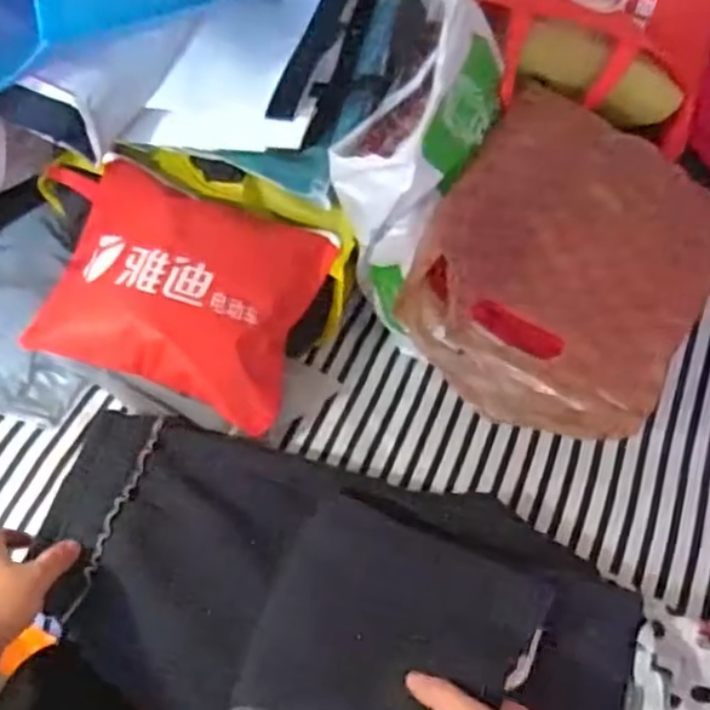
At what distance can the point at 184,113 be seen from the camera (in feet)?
2.226

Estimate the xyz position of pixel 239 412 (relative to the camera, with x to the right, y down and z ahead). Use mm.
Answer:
(-104, 52, 657)

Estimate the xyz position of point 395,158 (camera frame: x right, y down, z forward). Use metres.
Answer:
(0.027, -0.155, 0.639)

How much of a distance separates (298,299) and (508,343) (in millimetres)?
185

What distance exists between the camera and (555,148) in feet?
2.444

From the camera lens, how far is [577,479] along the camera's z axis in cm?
74.4

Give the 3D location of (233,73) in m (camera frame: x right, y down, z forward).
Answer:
(-0.106, -0.233, 0.650)

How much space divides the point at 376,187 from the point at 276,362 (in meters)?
0.171

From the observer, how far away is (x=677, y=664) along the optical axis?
24.49 inches

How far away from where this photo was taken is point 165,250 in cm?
64.2

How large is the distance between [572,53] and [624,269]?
10.36 inches

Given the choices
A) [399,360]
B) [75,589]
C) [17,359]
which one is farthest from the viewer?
[399,360]

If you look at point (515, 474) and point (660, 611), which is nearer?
point (660, 611)

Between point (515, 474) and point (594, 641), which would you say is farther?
point (515, 474)

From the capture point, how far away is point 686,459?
2.533 feet

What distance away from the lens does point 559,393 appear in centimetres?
65.4

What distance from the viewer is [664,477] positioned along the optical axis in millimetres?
758

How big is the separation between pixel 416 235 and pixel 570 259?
5.24 inches

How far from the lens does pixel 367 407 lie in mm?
757

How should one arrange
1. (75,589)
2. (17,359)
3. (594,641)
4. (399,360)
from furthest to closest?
1. (399,360)
2. (17,359)
3. (594,641)
4. (75,589)

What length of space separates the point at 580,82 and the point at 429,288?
317 mm

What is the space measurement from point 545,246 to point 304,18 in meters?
0.289
